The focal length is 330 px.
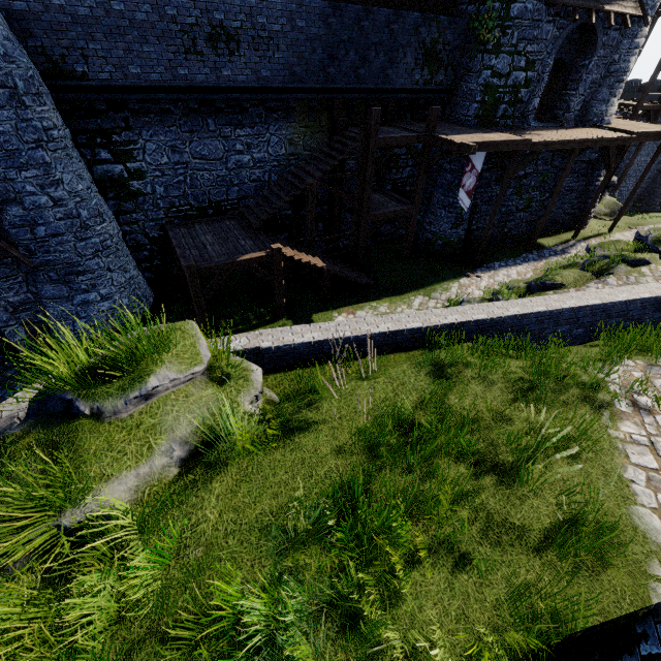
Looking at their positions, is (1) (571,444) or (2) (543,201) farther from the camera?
(2) (543,201)

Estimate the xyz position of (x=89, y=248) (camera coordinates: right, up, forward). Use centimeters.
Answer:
(-810, 276, 1110)

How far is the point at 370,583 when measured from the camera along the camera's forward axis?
3283 mm

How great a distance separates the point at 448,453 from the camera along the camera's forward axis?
450cm

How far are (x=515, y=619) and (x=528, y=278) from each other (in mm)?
16986

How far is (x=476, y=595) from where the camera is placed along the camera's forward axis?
10.6 feet

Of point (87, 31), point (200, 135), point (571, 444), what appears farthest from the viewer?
point (200, 135)

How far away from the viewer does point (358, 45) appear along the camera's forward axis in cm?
1363

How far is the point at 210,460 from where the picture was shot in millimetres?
3953

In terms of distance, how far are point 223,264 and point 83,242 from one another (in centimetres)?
465

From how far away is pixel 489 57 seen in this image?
48.7 ft

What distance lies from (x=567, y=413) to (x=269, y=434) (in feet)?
14.7

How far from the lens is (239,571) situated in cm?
332

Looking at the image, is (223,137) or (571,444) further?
(223,137)

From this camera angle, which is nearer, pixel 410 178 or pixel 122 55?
pixel 122 55

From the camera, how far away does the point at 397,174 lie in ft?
61.6

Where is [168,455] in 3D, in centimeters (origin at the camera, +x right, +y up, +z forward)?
(-193, -150, 394)

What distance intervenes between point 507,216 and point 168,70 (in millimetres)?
18140

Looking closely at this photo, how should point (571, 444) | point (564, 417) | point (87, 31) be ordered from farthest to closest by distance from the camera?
point (87, 31) > point (564, 417) > point (571, 444)

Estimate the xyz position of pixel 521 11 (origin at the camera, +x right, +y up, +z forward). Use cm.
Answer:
(800, 1338, 1388)

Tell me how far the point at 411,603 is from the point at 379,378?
2954 millimetres

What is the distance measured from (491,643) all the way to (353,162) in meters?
18.2

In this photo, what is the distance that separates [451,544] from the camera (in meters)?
3.57
